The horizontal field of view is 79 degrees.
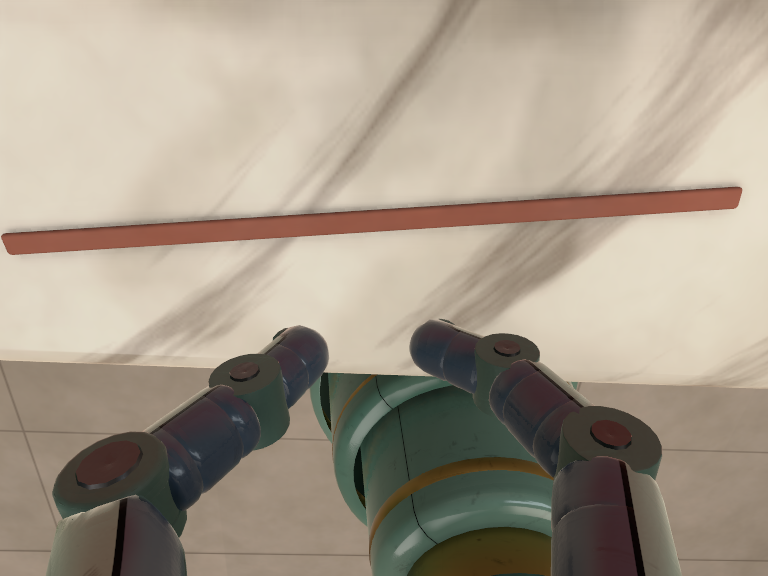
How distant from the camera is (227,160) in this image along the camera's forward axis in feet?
0.509

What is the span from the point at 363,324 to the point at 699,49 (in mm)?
144

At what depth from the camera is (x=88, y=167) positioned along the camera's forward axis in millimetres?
155

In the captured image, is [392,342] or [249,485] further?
[249,485]

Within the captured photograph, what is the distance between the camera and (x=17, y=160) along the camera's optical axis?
15.3 centimetres

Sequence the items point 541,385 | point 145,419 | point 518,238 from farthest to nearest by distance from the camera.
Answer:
point 145,419, point 518,238, point 541,385

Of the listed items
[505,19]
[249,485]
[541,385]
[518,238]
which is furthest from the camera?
[249,485]

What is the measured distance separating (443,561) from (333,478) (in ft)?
3.371

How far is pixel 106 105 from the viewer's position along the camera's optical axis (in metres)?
0.147

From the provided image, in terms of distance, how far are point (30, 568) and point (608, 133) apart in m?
1.859

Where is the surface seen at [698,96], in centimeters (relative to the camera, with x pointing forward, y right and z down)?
(15.1, 10.2, -6.2)

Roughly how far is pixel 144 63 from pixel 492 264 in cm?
13.3

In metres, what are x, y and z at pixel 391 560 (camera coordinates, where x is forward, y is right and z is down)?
(0.311, 0.005, 0.182)

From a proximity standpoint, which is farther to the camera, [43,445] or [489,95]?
[43,445]

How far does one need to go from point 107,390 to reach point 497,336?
1237 mm

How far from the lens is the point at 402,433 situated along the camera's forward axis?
364 millimetres

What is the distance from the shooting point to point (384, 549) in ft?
1.030

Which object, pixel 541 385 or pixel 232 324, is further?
pixel 232 324

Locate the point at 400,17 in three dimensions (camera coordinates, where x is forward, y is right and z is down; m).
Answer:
(0.139, 0.005, -0.081)

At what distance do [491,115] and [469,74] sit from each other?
0.048ft

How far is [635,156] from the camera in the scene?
0.522ft

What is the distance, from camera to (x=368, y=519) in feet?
1.180

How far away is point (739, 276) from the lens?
0.181 m
